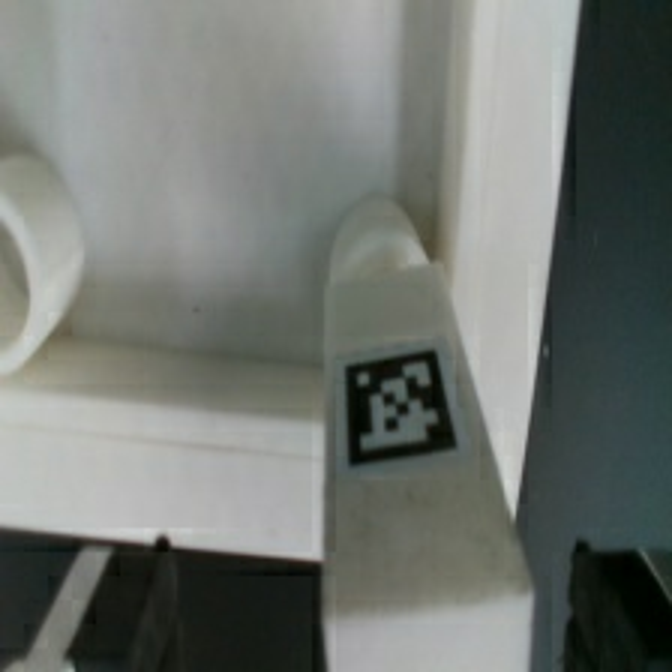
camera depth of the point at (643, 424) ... 179 millimetres.
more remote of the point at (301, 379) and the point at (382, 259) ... The point at (301, 379).
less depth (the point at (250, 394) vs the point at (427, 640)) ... The point at (427, 640).
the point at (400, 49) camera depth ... 146 millimetres.
